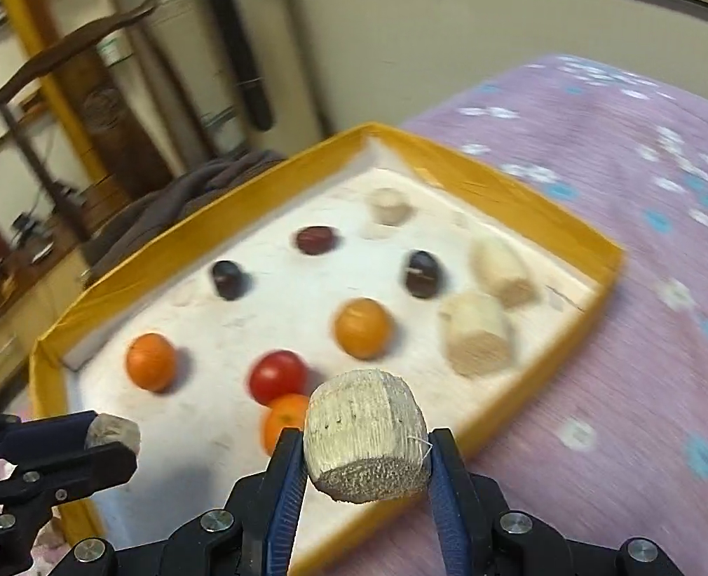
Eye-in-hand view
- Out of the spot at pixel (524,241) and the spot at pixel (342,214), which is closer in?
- The spot at pixel (524,241).
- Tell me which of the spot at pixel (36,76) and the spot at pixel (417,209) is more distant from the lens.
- The spot at pixel (36,76).
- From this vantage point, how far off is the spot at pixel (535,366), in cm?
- 17.3cm.
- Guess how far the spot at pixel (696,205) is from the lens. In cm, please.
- 27.1cm.
